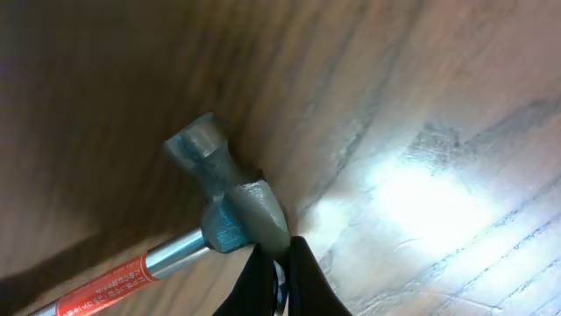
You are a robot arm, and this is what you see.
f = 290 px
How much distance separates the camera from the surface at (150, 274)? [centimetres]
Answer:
9.1
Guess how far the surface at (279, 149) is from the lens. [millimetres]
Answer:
91
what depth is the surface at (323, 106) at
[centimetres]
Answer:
8.7
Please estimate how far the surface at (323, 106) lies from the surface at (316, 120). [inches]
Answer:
0.2
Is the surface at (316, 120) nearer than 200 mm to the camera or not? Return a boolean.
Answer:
True
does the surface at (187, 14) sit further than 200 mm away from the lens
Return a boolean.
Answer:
False
